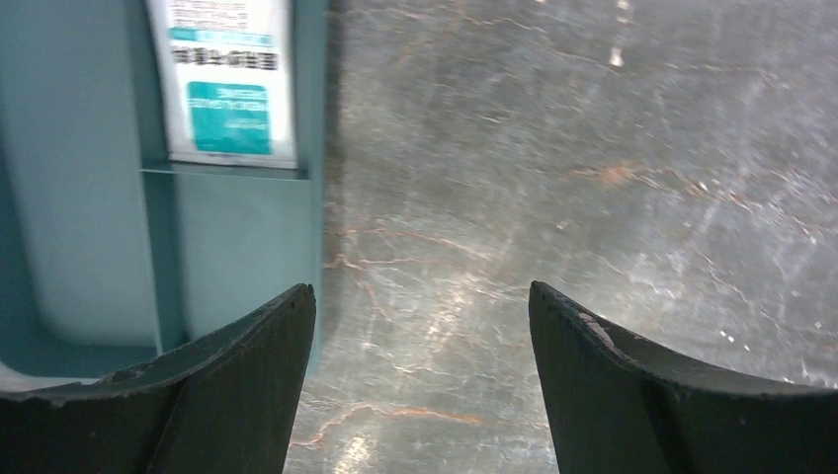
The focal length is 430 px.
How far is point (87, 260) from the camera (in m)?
0.218
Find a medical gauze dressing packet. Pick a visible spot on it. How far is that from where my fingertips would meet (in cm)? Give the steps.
Where the fingertips would meet: at (420, 291), depth: about 14.9 cm
Medical gauze dressing packet: at (222, 39), depth: about 18.5 cm
Forward = object depth - fingertip depth = 18.5 - 14.9 = 3.6 cm
Right of the fingertips: about -8.6 cm
Down from the fingertips: about -10.5 cm
Straight-line distance = sqrt(forward^2 + right^2 + down^2) = sqrt(3.6^2 + (-8.6)^2 + (-10.5)^2) = 14.0 cm
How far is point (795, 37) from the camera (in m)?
0.209
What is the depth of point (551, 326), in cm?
11.9
